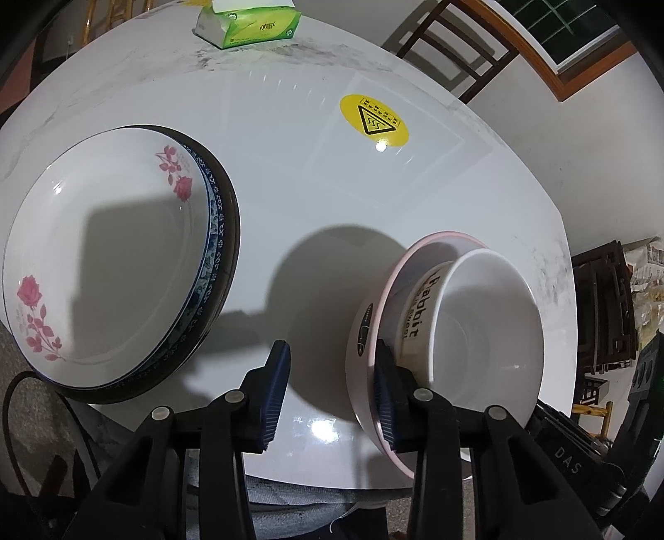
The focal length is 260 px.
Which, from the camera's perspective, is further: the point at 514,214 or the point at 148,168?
the point at 514,214

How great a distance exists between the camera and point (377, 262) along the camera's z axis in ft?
0.695

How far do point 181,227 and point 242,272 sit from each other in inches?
2.10

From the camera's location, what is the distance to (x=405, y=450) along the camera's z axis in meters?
0.062

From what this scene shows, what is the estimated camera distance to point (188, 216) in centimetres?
13.6

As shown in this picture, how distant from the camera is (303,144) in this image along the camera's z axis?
215mm

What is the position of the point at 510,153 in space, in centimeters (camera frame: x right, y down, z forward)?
(45.7, -32.8, 46.7)

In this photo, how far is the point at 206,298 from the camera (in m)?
0.130

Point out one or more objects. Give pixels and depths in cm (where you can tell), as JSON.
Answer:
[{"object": "wider pink-rimmed bowl", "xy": [358, 366], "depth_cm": 10.9}, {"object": "white bowl", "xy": [490, 324], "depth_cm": 15.2}, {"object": "white marble table", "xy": [290, 165], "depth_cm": 20.3}, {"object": "green tissue pack", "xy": [248, 25]}, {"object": "yellow warning sticker", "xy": [374, 121], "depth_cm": 26.6}]

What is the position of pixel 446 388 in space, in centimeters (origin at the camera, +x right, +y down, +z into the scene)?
(8.5, 7.8, 16.2)

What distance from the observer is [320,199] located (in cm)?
20.6

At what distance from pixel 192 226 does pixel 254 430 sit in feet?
0.380

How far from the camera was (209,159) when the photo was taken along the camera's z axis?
0.492ft

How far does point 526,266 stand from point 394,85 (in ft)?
1.216

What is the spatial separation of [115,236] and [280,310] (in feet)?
0.434

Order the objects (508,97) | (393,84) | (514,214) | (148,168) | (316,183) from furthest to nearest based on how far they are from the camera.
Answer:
(508,97), (514,214), (393,84), (316,183), (148,168)

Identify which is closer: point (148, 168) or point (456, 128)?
point (148, 168)

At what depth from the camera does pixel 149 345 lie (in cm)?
10.0
